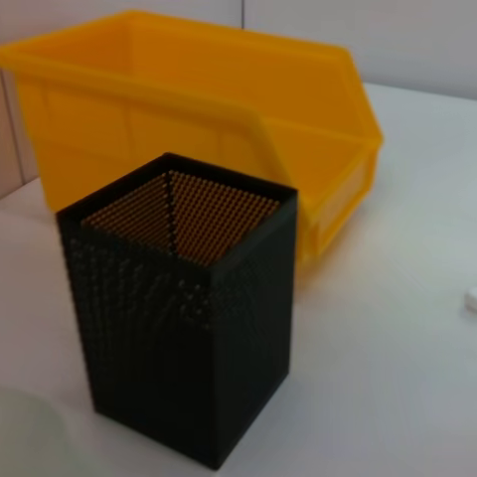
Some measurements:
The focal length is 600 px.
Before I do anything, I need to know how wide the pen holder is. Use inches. 3.9
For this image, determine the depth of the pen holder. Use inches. 9.1
